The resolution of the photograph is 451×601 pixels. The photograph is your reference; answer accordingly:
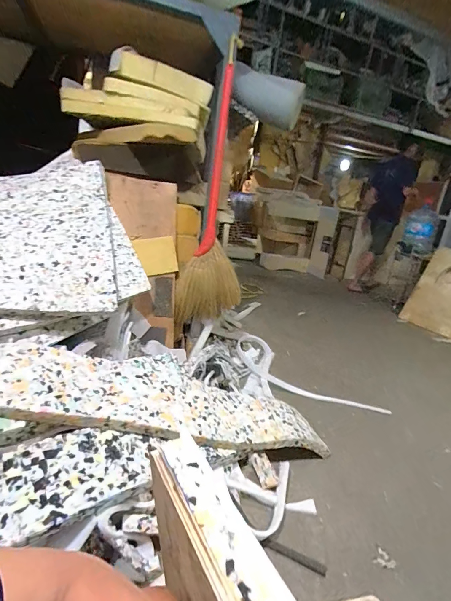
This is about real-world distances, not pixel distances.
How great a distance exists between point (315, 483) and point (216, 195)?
107.8 centimetres

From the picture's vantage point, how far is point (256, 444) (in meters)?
1.008

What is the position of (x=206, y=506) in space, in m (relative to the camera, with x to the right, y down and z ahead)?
(-0.020, 0.215, 0.343)

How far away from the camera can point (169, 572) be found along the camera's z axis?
0.420 metres

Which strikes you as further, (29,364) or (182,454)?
(29,364)

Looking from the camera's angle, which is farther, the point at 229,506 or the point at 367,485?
the point at 367,485

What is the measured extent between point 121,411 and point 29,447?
206 millimetres

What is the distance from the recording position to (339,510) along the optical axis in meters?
0.943

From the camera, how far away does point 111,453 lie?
2.491ft

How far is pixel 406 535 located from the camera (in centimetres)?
90.6

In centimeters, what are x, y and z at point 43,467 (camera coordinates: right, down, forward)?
(-37.2, 34.1, 67.3)

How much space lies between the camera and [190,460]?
40.0cm

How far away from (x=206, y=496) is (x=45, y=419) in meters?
0.537

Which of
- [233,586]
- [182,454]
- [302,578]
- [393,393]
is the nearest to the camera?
[233,586]

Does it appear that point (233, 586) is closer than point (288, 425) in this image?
Yes

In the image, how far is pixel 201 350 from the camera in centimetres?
139.1

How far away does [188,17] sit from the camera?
4.225ft

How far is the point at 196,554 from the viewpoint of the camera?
312 mm

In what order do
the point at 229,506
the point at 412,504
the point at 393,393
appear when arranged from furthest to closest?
the point at 393,393 > the point at 412,504 > the point at 229,506

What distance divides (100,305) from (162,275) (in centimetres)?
34.1

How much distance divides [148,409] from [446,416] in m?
1.329

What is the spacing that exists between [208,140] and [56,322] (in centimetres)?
110.8

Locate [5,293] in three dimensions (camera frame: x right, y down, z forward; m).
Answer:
(-0.607, -0.020, 0.906)
